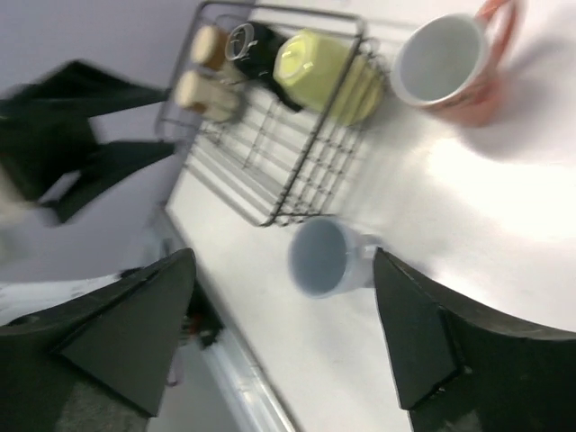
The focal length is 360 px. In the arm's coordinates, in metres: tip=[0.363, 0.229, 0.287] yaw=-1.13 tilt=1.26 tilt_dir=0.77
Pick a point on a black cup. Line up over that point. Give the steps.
Black cup: at (253, 45)
Going straight down, the gripper lands at: (493, 284)
Gap right in the picture ≈ -0.199 m
Gap up in the picture ≈ 0.298 m
Picture right, in the arm's axes = (cos(yaw), sin(yaw)) = (cos(-1.13), sin(-1.13)) = (0.427, -0.904)
Picture up, in the arm's axes = (-sin(yaw), cos(yaw)) = (0.904, 0.427)
Move = gap right · picture right + gap up · picture up = -0.199 · (0.427, -0.904) + 0.298 · (0.904, 0.427) = (0.184, 0.307) m
New position = tip + move = (0.363, 0.229) + (0.184, 0.307) = (0.547, 0.536) m
Distance to move = √(0.184² + 0.307²) = 0.358 m
Lined up already (within 0.02 m)? 0.358 ≥ 0.02, so no
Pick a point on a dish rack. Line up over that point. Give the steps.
Dish rack: at (276, 164)
Going straight down, the gripper lands at: (493, 284)
Gap right in the picture ≈ -0.298 m
Gap up in the picture ≈ 0.203 m
Picture right, in the arm's axes = (cos(yaw), sin(yaw)) = (cos(-1.13), sin(-1.13)) = (0.427, -0.904)
Picture up, in the arm's axes = (-sin(yaw), cos(yaw)) = (0.904, 0.427)
Move = gap right · picture right + gap up · picture up = -0.298 · (0.427, -0.904) + 0.203 · (0.904, 0.427) = (0.056, 0.356) m
New position = tip + move = (0.363, 0.229) + (0.056, 0.356) = (0.419, 0.585) m
Distance to move = √(0.056² + 0.356²) = 0.360 m
Lined up already (within 0.02 m)? 0.360 ≥ 0.02, so no
